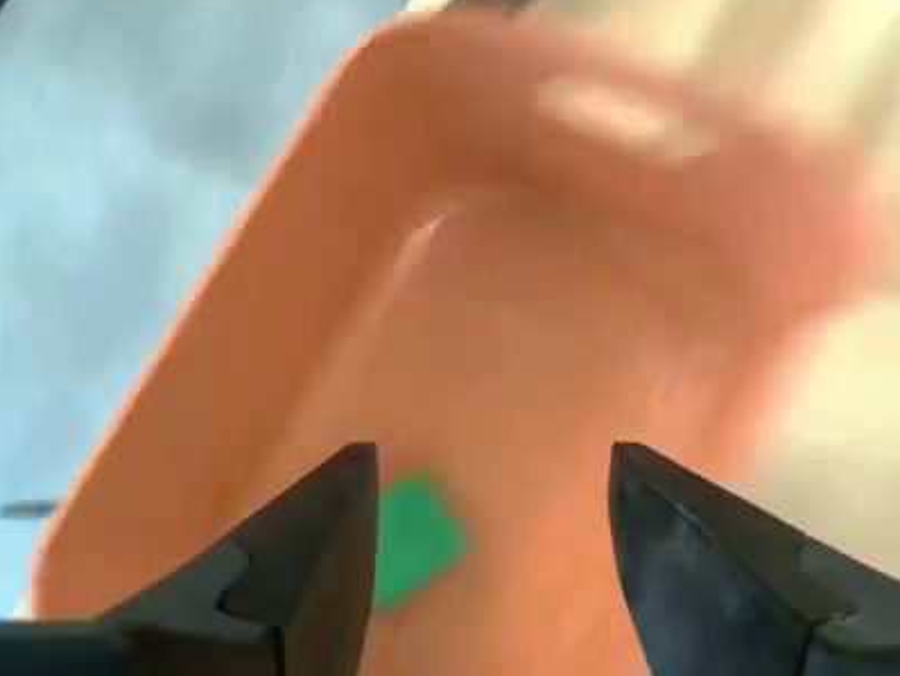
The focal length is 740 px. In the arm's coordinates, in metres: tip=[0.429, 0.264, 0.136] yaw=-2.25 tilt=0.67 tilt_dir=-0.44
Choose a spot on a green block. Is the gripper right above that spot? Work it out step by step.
Green block: pixel (421, 534)
Going straight down, the gripper lands at: (543, 532)
Gap right in the image ≈ -0.038 m
Gap up in the image ≈ -0.001 m
Image right, in the arm's axes = (cos(yaw), sin(yaw)) = (cos(-2.25), sin(-2.25)) = (-0.628, -0.778)
Image up, in the arm's axes = (-sin(yaw), cos(yaw)) = (0.778, -0.628)
Move = gap right * image right + gap up * image up = -0.038 * (-0.628, -0.778) + (-0.001) * (0.778, -0.628) = (0.023, 0.030) m
New position = tip + move = (0.429, 0.264) + (0.023, 0.030) = (0.452, 0.294) m
Distance to move = sqrt(0.023^2 + 0.030^2) = 0.038 m
Lined up (within 0.02 m)? 0.038 >= 0.02, so no
